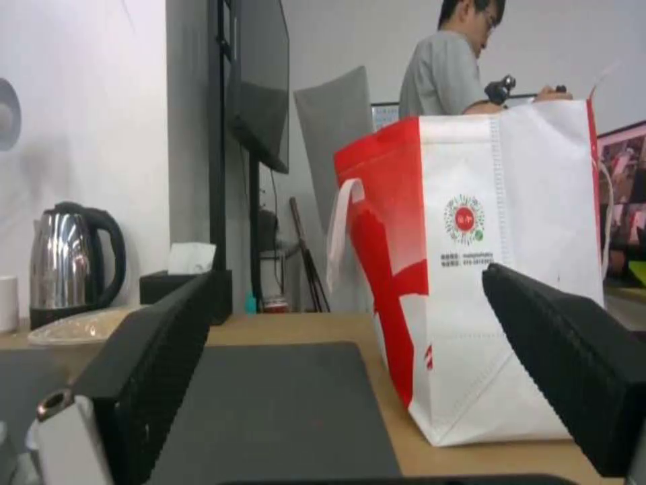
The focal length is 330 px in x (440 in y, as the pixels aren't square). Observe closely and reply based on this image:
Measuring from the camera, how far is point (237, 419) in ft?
1.383

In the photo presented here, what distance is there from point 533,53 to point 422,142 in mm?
3063

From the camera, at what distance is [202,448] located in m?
0.364

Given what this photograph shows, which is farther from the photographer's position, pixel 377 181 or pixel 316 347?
pixel 316 347

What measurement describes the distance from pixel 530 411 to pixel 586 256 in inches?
5.84

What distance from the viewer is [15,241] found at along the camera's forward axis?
88.7cm

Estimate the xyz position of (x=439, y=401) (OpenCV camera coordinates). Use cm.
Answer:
(13.2, 13.9, 37.6)

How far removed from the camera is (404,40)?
2801mm

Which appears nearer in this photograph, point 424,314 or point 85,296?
point 424,314

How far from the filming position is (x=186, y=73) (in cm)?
99.7

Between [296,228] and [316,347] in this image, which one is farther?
[296,228]

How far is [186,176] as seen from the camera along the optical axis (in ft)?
3.321

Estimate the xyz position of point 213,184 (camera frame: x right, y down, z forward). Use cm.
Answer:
(-36.3, -14.3, 103.0)

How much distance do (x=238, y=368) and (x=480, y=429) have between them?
399mm

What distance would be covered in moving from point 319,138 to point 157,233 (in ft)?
3.825

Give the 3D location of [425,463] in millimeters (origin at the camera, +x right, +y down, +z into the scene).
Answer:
(109, 182, 353)

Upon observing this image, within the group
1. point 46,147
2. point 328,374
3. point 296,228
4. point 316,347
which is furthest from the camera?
point 296,228

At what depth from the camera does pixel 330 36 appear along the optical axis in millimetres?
2825

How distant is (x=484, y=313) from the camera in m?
0.369

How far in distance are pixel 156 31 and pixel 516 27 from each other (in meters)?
2.933

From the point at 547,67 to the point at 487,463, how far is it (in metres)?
3.185

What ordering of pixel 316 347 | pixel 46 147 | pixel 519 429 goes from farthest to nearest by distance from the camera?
pixel 46 147
pixel 316 347
pixel 519 429

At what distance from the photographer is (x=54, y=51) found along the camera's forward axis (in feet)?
2.868
